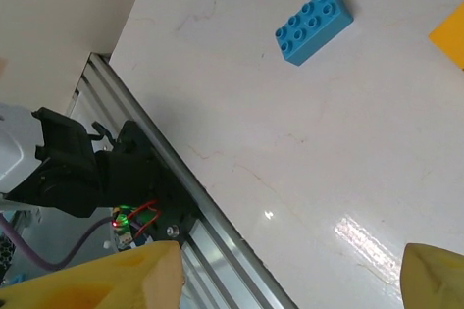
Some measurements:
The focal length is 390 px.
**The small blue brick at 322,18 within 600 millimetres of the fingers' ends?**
Yes.

